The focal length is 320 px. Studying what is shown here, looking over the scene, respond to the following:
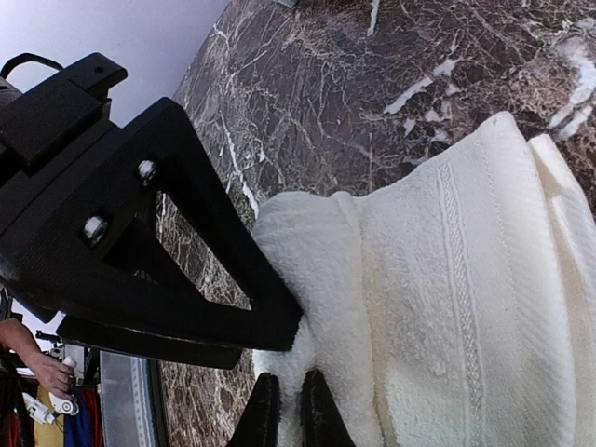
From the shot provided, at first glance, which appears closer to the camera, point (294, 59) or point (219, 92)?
point (294, 59)

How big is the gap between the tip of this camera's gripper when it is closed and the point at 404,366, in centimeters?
3.8

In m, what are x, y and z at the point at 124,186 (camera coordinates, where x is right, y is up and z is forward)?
(-0.039, 0.009, 0.068)

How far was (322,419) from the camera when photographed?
0.07 meters

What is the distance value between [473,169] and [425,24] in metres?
0.08

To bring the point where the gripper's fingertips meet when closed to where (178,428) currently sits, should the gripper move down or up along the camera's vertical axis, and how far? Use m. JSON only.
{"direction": "down", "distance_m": 0.127}

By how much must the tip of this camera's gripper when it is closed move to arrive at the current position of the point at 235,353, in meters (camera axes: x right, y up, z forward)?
(-0.025, -0.007, 0.042)

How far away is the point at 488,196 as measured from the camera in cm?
8.5

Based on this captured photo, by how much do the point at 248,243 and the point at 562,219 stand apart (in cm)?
9.1

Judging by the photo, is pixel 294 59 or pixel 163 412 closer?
pixel 294 59

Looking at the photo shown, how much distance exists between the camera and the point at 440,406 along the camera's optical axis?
0.266 feet

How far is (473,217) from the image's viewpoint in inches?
3.48

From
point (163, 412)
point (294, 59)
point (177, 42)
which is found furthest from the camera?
point (177, 42)

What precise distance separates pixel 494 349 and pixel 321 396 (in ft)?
0.17

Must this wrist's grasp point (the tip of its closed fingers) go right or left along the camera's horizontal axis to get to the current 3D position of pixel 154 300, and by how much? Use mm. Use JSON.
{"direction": "left", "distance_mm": 31}

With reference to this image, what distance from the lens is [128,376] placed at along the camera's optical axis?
0.38m

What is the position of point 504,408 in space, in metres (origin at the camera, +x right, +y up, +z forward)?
(0.061, -0.053, 0.066)

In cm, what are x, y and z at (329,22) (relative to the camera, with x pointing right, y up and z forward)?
(2.6, 13.1, 17.8)

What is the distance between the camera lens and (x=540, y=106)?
7.6 centimetres

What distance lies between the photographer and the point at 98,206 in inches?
2.46

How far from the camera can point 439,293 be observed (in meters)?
0.09

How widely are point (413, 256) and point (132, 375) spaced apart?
1.324 ft

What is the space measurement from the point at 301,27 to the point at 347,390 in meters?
0.23

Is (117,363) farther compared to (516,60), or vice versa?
(117,363)

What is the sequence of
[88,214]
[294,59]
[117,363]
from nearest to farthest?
[88,214]
[294,59]
[117,363]

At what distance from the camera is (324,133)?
160 millimetres

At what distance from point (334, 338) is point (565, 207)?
0.258 ft
